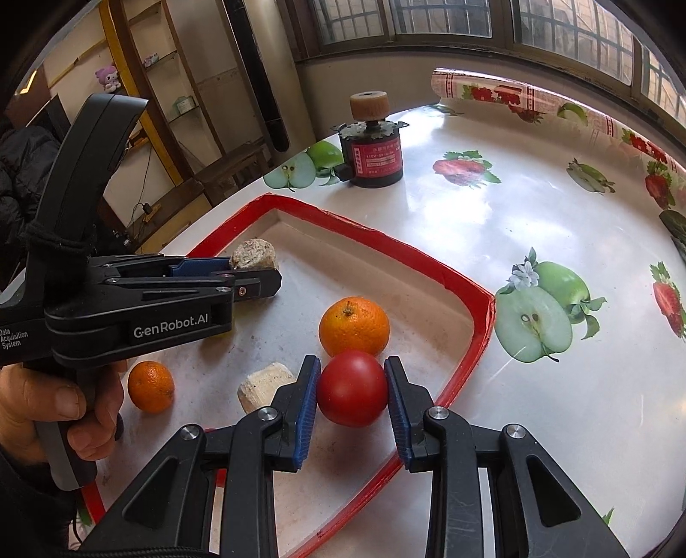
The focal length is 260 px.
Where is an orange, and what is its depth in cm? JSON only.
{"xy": [356, 322], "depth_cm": 12.1}
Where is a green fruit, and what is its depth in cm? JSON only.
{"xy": [532, 326], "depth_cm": 13.1}
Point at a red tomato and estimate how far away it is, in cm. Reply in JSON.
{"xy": [351, 388], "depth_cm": 9.4}
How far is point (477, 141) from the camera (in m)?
0.274
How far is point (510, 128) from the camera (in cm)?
29.0
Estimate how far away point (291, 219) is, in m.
0.212
